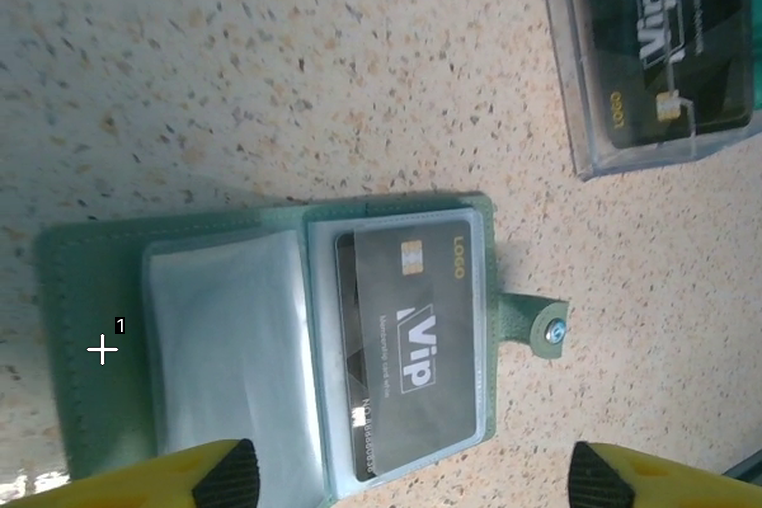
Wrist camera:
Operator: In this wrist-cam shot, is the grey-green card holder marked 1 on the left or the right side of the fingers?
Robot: left
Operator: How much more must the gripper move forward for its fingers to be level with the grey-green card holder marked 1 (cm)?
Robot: 3.7
